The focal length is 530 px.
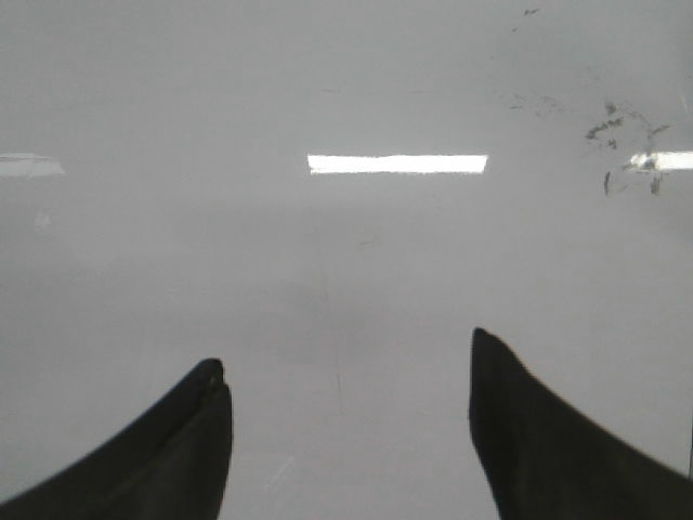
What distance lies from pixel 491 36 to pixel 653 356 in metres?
0.240

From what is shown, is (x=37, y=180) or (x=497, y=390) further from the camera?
(x=37, y=180)

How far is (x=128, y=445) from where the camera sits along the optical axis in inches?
3.14

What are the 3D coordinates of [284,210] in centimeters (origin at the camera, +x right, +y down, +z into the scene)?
(-3.9, -2.4, 35.3)

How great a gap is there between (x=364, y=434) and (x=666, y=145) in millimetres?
277

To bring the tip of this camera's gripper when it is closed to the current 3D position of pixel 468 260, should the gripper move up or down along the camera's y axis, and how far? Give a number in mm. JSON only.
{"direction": "up", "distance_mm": 23}

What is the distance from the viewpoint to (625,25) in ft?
1.099

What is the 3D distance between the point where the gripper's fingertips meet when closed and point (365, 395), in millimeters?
266

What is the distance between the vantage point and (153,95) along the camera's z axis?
1.138ft

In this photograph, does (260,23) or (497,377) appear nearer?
(497,377)

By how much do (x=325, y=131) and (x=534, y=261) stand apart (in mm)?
162

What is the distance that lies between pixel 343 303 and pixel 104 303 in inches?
6.44

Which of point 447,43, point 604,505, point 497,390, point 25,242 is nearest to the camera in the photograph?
point 604,505

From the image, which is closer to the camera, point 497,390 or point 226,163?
point 497,390

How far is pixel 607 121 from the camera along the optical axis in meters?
0.342

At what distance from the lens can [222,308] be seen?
0.364 meters

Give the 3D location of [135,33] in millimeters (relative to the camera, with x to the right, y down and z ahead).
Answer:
(-132, -136, 342)

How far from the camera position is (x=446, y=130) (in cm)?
34.4

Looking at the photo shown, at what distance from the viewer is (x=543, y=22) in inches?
13.19

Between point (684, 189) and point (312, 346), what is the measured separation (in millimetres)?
264

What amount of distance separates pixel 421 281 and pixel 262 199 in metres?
0.119

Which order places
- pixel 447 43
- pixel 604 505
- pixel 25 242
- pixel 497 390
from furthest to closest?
pixel 25 242, pixel 447 43, pixel 497 390, pixel 604 505

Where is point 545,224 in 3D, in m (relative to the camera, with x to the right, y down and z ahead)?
(0.132, -0.015, 0.351)

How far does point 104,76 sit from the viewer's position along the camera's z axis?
0.346m

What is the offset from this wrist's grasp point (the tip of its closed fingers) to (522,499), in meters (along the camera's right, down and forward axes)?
(0.027, 0.010, -0.027)

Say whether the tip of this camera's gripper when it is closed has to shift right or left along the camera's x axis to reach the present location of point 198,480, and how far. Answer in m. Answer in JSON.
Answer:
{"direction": "left", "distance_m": 0.028}

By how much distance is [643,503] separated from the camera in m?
0.062
